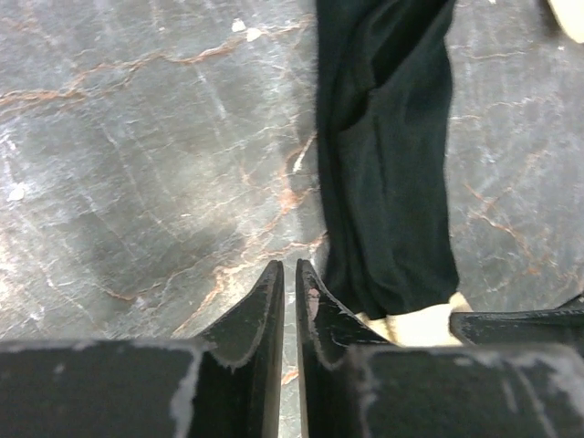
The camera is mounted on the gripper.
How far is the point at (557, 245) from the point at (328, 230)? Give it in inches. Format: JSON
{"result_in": 8.3}

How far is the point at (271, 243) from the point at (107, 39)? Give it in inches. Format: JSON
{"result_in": 4.1}

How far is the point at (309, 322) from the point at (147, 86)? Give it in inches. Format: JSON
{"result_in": 4.5}

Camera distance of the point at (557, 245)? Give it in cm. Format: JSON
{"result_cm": 29.8}

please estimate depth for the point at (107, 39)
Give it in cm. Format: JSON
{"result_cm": 14.4}

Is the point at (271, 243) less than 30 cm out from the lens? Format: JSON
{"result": true}

